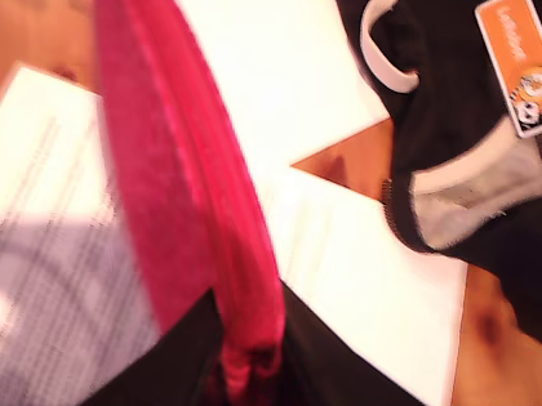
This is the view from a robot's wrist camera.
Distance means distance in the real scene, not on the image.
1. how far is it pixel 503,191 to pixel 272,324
Around 32.4 cm, point to point.
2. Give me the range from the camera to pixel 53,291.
Close to 30.0 cm.
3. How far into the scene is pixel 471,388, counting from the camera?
36.4 cm.
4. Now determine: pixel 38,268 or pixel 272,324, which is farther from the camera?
My answer is pixel 38,268.
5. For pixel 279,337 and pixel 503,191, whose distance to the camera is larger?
Pixel 503,191, it's more distant.
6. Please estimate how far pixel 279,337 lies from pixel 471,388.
Around 30.0 cm.
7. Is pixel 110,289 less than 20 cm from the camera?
no
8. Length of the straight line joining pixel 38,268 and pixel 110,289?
3.8 cm
